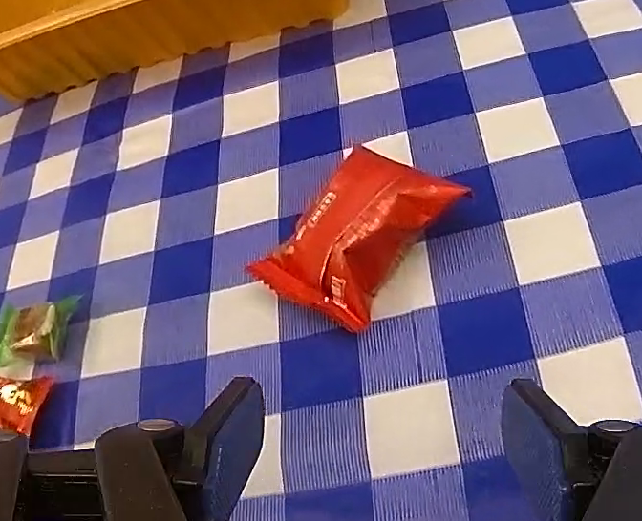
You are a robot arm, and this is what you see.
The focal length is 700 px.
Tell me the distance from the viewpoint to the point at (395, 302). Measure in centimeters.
23.7 cm
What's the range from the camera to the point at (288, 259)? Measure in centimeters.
23.9 cm
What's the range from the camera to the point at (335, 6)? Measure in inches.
13.1 in
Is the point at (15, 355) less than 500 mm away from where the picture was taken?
yes
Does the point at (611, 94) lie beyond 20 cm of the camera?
yes
